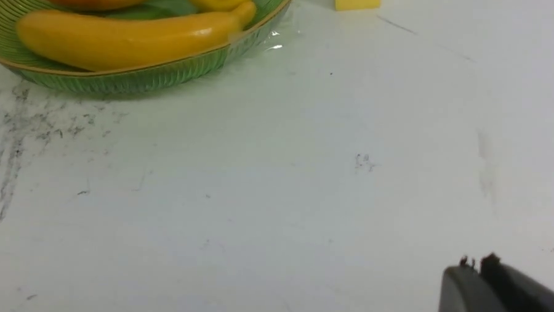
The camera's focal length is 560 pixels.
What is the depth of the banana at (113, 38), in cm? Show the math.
Real size ≈ 16.2 cm
Endpoints: (22, 42), (239, 33)
Apparent size = √((239 - 22)² + (42 - 33)²) = 217 px
Distance = focal length · real size / apparent size = 560 · 16.2 / 217 = 41.8 cm
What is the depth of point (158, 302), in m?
0.261
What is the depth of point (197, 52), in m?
0.360
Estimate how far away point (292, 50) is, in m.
0.409
